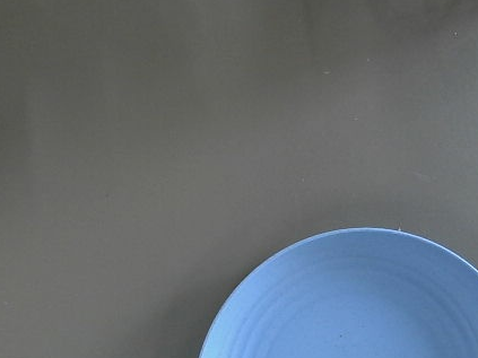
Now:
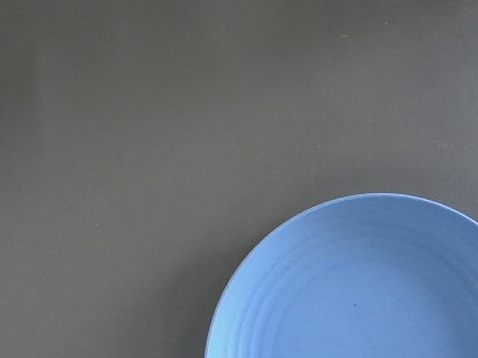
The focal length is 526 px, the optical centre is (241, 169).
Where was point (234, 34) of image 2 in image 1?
[220, 72]
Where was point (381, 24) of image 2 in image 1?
[363, 60]
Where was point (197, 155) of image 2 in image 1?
[185, 191]
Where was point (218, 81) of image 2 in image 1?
[205, 119]
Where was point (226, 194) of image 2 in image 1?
[214, 229]
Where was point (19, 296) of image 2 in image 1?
[14, 331]
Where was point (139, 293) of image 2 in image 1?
[130, 326]
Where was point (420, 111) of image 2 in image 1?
[402, 144]
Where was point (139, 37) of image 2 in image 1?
[128, 77]
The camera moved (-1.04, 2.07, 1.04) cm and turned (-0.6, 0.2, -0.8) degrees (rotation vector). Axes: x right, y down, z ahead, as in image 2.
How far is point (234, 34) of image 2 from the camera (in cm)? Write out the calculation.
In image 1: (220, 72)
Lens distortion: small
Corrected for the turn = (220, 72) rotated by (0.6, -0.2, 0.8) degrees = (220, 66)
Parallax in y = 66 - 34 = 32 px
Pixels from centre = 66 - 169 = -103 px
Depth = (focal length * move down - pixels from centre * move ahead) / parallax = (526 * 2.07 - (-103) * 1.04) / 32 = (1088.82 - (-107.12)) / 32 = 1195.94 / 32 = 37.4 cm
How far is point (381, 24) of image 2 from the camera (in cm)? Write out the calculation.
In image 1: (363, 60)
Lens distortion: small
Corrected for the turn = (363, 60) rotated by (0.6, -0.2, 0.8) degrees = (363, 56)
Parallax in y = 56 - 24 = 32 px
Pixels from centre = 56 - 169 = -113 px
Depth = (focal length * move down - pixels from centre * move ahead) / parallax = (526 * 2.07 - (-113) * 1.04) / 32 = (1088.82 - (-117.52)) / 32 = 1206.34 / 32 = 37.7 cm
